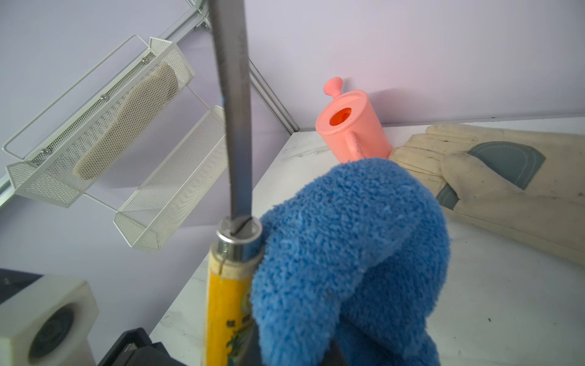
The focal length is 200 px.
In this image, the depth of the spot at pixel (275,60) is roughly 0.530 metres.
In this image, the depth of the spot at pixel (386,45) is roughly 0.335 metres.
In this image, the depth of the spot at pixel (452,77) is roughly 0.312 metres.
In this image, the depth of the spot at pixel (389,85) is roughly 0.388 metres.
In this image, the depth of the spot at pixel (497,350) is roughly 0.177 metres.
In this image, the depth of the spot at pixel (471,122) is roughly 0.334 metres.
